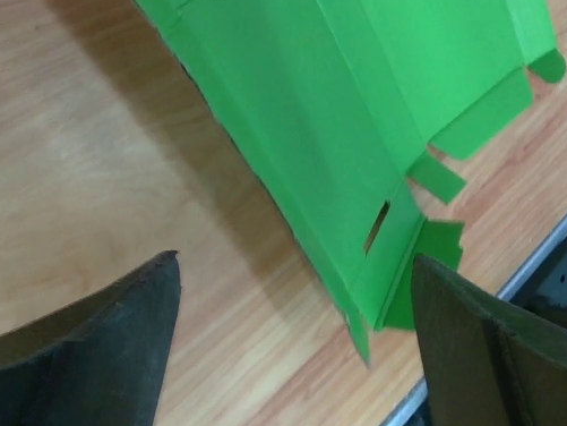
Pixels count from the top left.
[request] If I'm looking through this camera, how far away is point (23, 266)? Roughly is fine. Spell it out.
[reply] Sixteen centimetres
[request] If I'm looking through this camera, how far away is point (148, 84)? Roughly is fine. Spell it out.
[reply] Eighteen centimetres
[request] If I'm looking through this camera, how far away is point (293, 347)? Roughly is fine. Spell it out.
[reply] Twenty-three centimetres
[request] If I'm looking through this camera, how far away is point (79, 0)? Roughly is fine. Spell it out.
[reply] Sixteen centimetres
